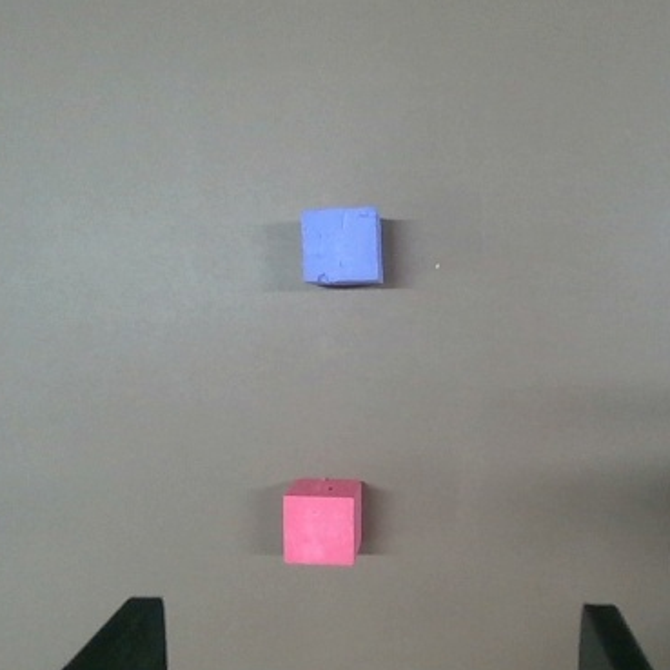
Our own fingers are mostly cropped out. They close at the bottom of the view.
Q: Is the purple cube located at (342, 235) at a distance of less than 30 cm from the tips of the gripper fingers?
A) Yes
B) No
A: B
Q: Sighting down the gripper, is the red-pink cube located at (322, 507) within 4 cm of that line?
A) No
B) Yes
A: A
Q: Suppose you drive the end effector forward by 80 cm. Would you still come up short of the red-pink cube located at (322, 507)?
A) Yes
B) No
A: B
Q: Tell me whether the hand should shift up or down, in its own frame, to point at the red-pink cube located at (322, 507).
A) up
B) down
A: B
